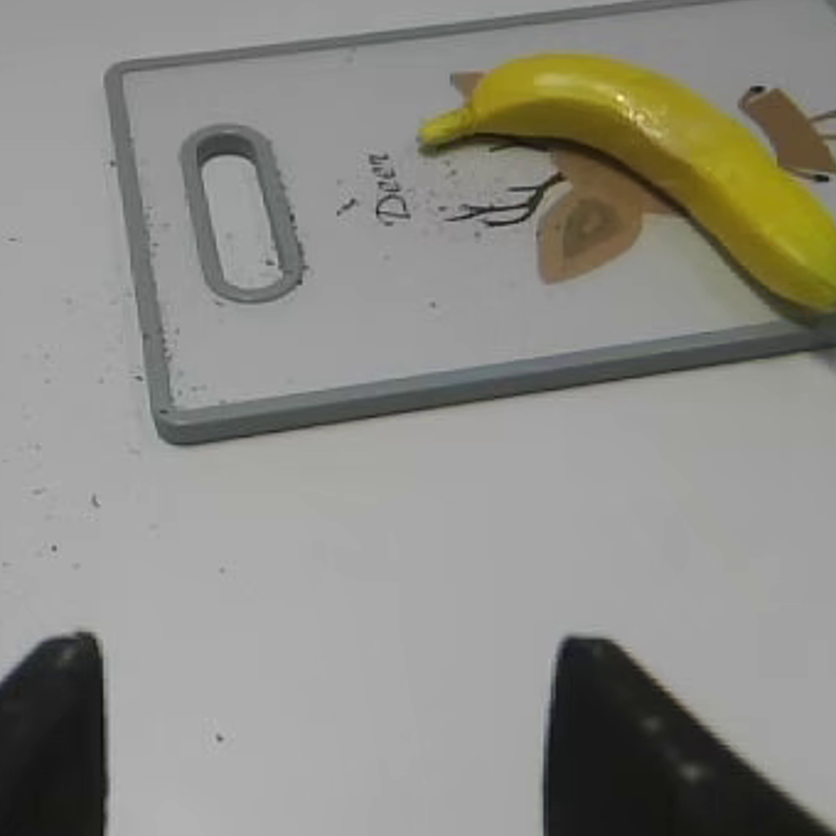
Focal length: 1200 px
Q: Would the banana be on the left or right hand side of a person looking over the camera's shoulder?
A: right
Q: On a round trip from its current spot to the banana and back, does the gripper's return leg head left in the camera view?
A: yes
